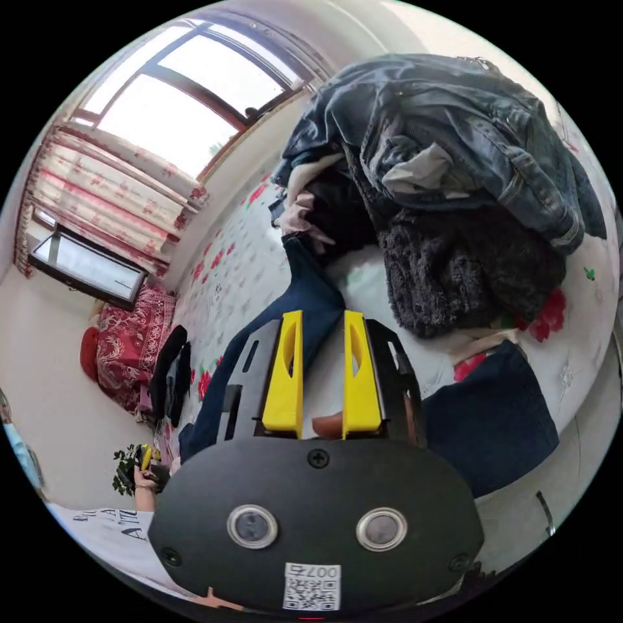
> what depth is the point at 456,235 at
roughly 19.1 centimetres
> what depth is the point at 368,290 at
roughly 34.9 centimetres
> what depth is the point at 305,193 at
roughly 37.8 centimetres
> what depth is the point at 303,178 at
roughly 35.8 centimetres
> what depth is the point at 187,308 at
roughly 115.4 centimetres
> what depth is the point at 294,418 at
roughly 6.1 centimetres
